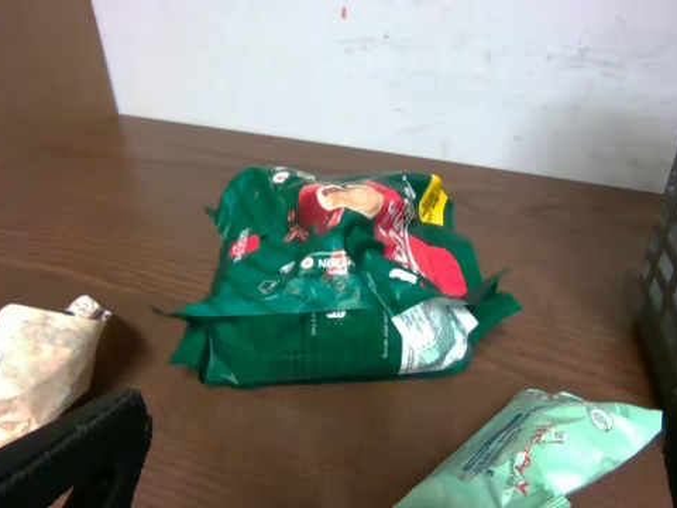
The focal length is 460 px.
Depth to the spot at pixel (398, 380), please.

31.1 cm from the camera.

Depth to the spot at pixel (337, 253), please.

28.2 cm from the camera.

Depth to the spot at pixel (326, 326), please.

27.5 cm from the camera.

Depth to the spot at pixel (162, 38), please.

65.3 cm from the camera.

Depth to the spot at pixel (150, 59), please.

67.7 cm from the camera.

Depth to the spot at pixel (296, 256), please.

30.2 cm from the camera.

